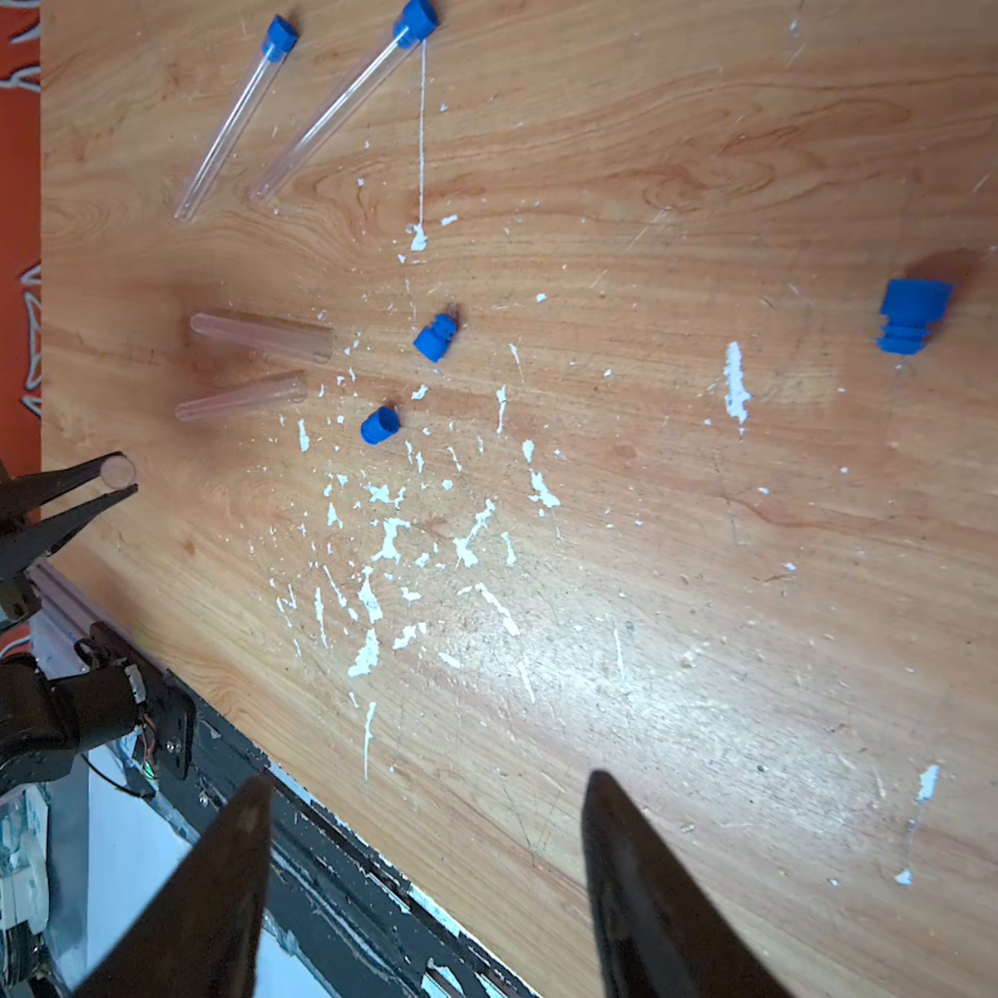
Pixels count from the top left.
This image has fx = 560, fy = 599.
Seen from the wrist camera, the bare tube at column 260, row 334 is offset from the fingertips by 11.7cm left.
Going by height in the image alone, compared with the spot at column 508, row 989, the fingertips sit higher.
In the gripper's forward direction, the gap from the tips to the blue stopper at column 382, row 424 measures 23.1cm.
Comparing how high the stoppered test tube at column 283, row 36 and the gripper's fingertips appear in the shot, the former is higher.
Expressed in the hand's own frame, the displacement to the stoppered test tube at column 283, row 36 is 9.4cm left, 16.6cm up and 36.1cm forward.
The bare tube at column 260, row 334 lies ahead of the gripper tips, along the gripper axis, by 31.6cm.
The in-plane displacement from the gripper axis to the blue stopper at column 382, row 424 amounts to 2.9cm left and 2.3cm down.
